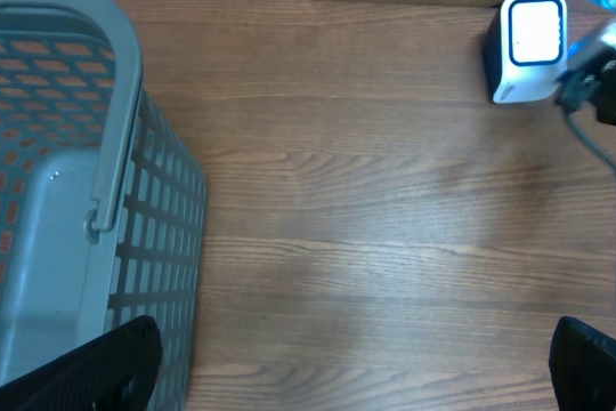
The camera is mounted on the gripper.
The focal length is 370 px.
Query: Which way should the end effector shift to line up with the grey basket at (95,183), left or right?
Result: left
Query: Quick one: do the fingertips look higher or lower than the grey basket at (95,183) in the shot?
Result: lower
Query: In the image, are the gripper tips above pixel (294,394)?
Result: yes
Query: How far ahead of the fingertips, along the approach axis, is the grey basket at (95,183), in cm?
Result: 13.3 centimetres
